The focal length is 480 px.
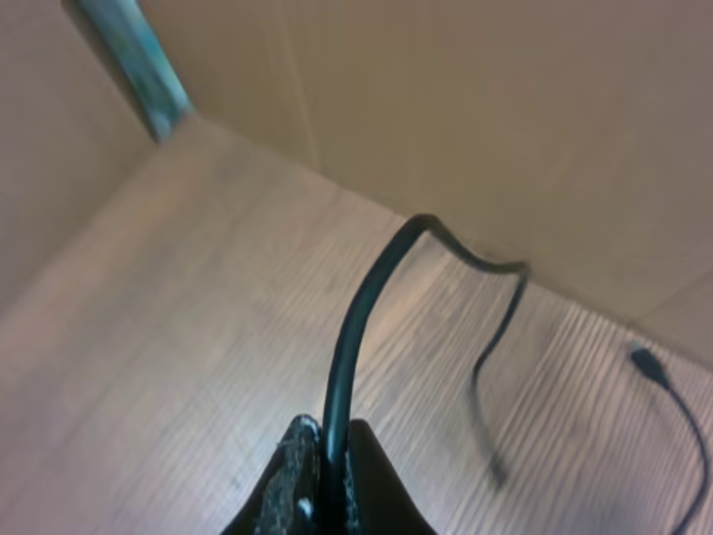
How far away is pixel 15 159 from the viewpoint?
486 mm

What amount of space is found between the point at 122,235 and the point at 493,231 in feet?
1.414

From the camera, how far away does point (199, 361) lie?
50.6cm

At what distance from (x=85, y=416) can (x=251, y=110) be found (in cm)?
38.4

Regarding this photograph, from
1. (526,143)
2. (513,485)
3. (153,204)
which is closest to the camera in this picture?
(526,143)

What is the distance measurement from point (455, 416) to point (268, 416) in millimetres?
184

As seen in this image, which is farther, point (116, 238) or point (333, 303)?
point (116, 238)

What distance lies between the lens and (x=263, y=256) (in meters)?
0.551

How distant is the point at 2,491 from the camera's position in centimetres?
46.7

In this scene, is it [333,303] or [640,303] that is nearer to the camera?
[640,303]

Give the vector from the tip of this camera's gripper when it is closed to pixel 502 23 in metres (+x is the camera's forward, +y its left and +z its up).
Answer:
(0.199, -0.092, 0.183)

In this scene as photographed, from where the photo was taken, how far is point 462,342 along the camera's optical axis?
0.496m

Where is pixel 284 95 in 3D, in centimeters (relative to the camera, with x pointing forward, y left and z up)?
(50.3, 7.6, 18.0)

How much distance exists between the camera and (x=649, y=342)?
48.4cm

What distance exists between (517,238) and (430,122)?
0.148 m

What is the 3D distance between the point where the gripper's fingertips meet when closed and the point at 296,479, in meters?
0.029

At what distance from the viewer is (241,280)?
54.1cm

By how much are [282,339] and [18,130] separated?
0.343m

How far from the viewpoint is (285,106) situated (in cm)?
51.6

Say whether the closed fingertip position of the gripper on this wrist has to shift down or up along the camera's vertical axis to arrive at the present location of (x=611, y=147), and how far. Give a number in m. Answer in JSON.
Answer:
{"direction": "up", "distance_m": 0.114}

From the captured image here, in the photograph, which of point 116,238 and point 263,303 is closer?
point 263,303

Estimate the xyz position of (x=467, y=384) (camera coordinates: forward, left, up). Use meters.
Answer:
(0.479, -0.109, -0.115)

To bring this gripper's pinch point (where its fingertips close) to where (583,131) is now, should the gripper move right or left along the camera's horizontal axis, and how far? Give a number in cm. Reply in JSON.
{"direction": "right", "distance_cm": 15.6}

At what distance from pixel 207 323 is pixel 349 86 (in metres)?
0.288

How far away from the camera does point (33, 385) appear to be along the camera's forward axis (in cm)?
50.8

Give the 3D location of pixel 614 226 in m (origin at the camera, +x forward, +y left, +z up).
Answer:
(0.391, -0.207, 0.033)

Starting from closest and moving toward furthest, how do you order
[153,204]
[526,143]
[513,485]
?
1. [526,143]
2. [513,485]
3. [153,204]
